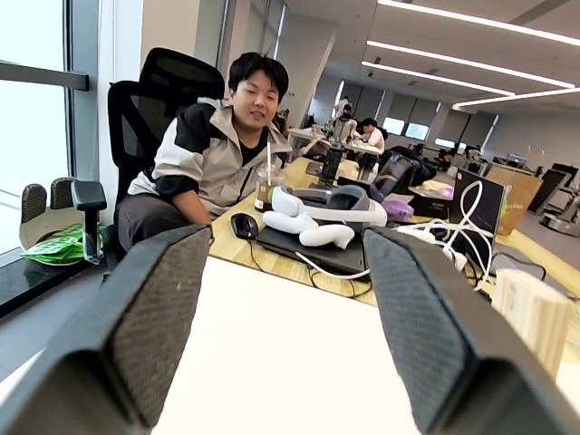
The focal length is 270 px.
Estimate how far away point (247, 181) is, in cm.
107.1
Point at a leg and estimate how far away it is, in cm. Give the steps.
Pixel: (143, 215)
Opposite edges: (117, 227), (171, 205)
Size in pixels = √((171 - 117)² + (227 - 205)²) = 58 px
Physical size ≈ 17.7 cm
Depth = focal length · physical size / size in pixels = 270 · 17.7 / 58 = 82.4 cm
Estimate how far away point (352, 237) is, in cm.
65.0
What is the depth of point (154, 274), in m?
0.06
